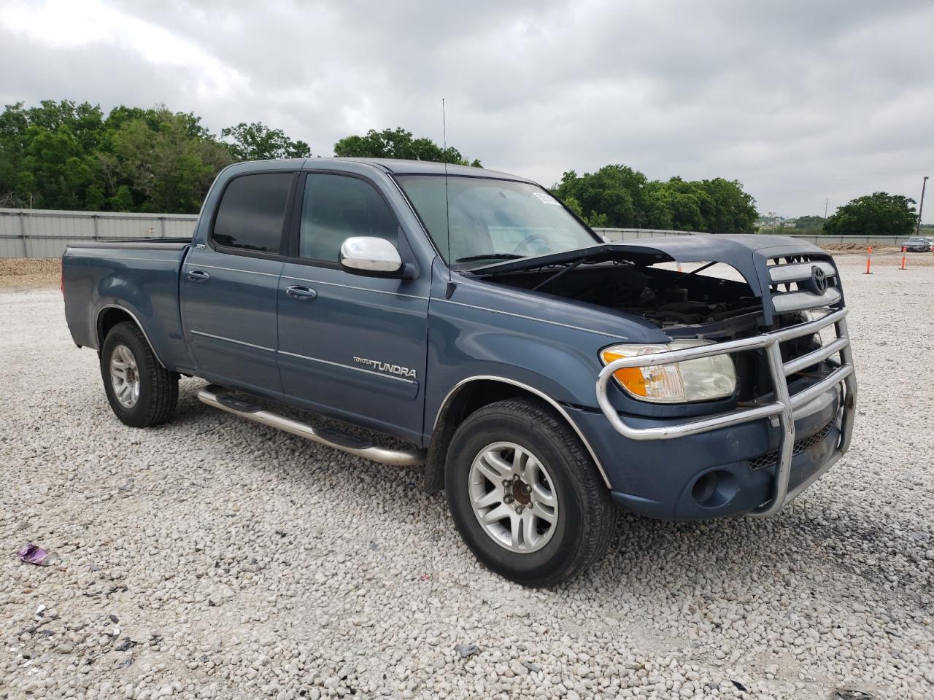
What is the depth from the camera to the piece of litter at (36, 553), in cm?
338.3
